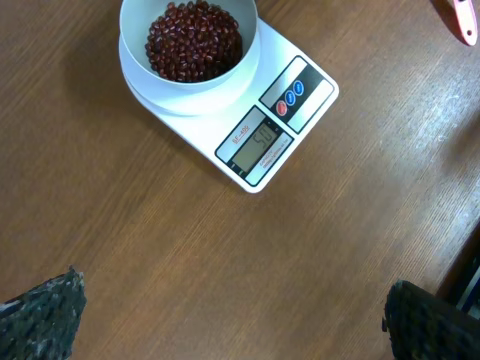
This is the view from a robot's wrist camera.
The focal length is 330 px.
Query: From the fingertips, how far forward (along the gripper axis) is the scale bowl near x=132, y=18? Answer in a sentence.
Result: Along the tool axis, the scale bowl near x=132, y=18 sits beyond the tool tip by 0.255 meters.
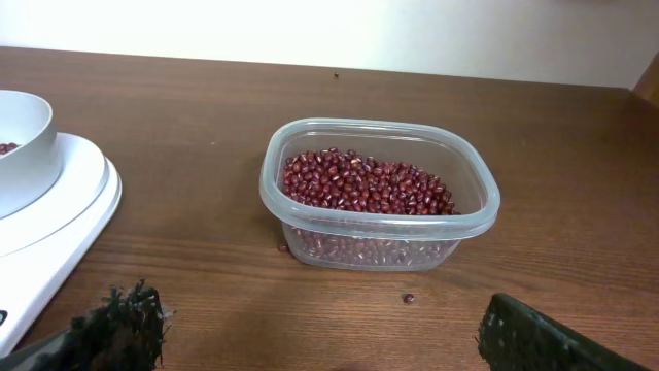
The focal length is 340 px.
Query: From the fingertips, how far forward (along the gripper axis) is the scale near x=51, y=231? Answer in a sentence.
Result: Along the tool axis, the scale near x=51, y=231 sits beyond the tool tip by 0.120 meters.
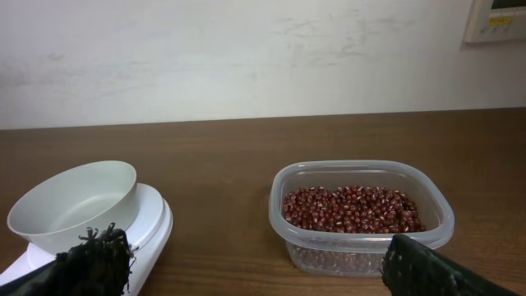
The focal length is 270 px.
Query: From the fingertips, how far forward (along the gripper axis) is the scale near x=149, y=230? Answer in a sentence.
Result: Along the tool axis, the scale near x=149, y=230 sits beyond the tool tip by 0.154 meters.
